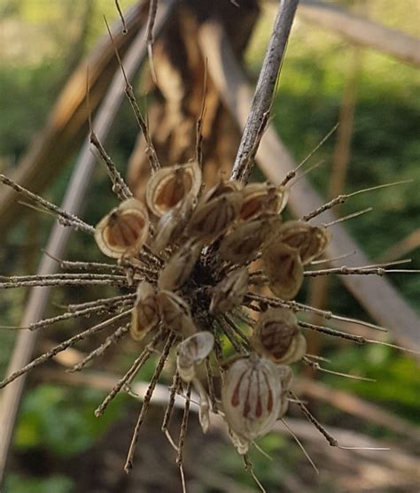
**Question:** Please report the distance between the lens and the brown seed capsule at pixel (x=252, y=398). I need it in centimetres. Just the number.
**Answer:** 9.9

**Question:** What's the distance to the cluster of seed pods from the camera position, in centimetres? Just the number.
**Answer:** 10.5

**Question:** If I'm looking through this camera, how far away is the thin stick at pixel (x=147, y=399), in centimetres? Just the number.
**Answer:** 11.1

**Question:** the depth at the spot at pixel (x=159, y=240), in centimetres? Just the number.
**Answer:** 10.3

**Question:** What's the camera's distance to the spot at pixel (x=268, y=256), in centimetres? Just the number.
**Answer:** 10.3

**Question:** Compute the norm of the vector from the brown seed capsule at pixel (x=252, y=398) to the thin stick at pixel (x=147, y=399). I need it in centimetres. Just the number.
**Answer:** 1.6

